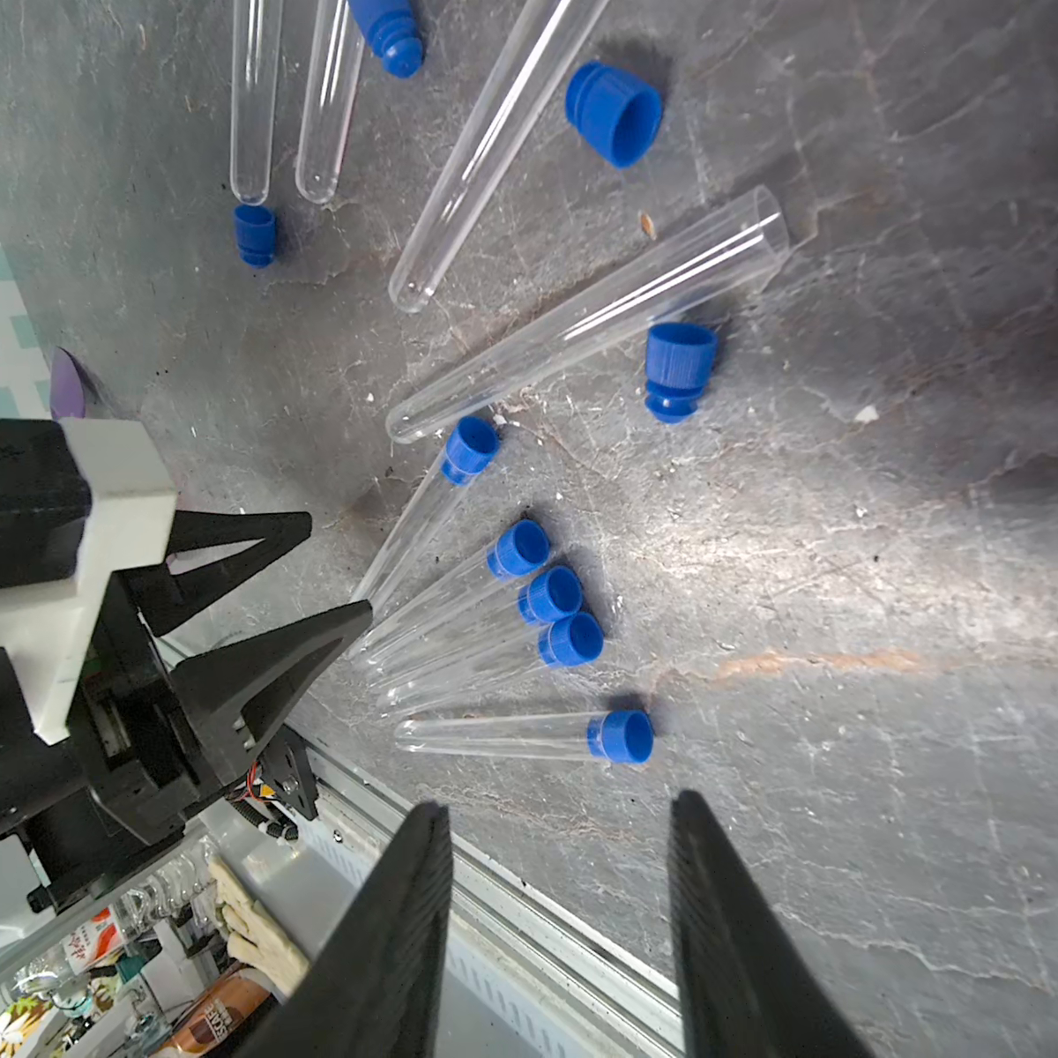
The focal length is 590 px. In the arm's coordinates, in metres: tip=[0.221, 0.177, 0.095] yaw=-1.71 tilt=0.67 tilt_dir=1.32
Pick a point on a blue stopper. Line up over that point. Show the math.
Blue stopper: at (615, 108)
Going straight down, the gripper lands at: (762, 608)
Error right in the image ≈ -0.041 m
Error up in the image ≈ 0.109 m
Image right, in the arm's axes = (cos(yaw), sin(yaw)) = (cos(-1.71), sin(-1.71)) = (-0.139, -0.990)
Image up, in the arm's axes = (-sin(yaw), cos(yaw)) = (0.990, -0.139)
Move = error right * image right + error up * image up = -0.041 * (-0.139, -0.990) + 0.109 * (0.990, -0.139) = (0.114, 0.025) m
New position = tip + move = (0.221, 0.177) + (0.114, 0.025) = (0.335, 0.202) m
Distance to move = sqrt(0.114^2 + 0.025^2) = 0.117 m
Lined up already (within 0.02 m)? 0.117 >= 0.02, so no
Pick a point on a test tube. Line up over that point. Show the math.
Test tube: at (727, 251)
Going straight down, the gripper lands at: (762, 608)
Error right in the image ≈ -0.019 m
Error up in the image ≈ 0.082 m
Image right, in the arm's axes = (cos(yaw), sin(yaw)) = (cos(-1.71), sin(-1.71)) = (-0.139, -0.990)
Image up, in the arm's axes = (-sin(yaw), cos(yaw)) = (0.990, -0.139)
Move = error right * image right + error up * image up = -0.019 * (-0.139, -0.990) + 0.082 * (0.990, -0.139) = (0.084, 0.007) m
New position = tip + move = (0.221, 0.177) + (0.084, 0.007) = (0.305, 0.184) m
Distance to move = sqrt(0.084^2 + 0.007^2) = 0.084 m
Lined up already (within 0.02 m)? 0.084 >= 0.02, so no
